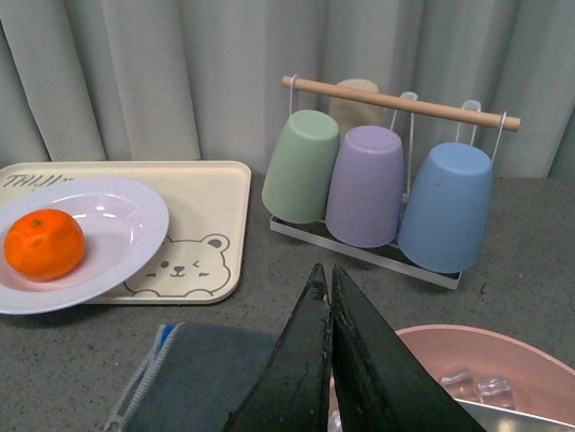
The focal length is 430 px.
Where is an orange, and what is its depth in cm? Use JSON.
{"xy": [46, 241], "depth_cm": 43.1}
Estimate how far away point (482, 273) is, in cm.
47.2
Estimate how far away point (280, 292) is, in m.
0.451
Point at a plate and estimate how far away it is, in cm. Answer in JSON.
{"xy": [122, 216], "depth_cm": 54.5}
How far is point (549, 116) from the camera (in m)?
0.593
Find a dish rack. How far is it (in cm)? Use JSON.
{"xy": [386, 257], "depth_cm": 47.4}
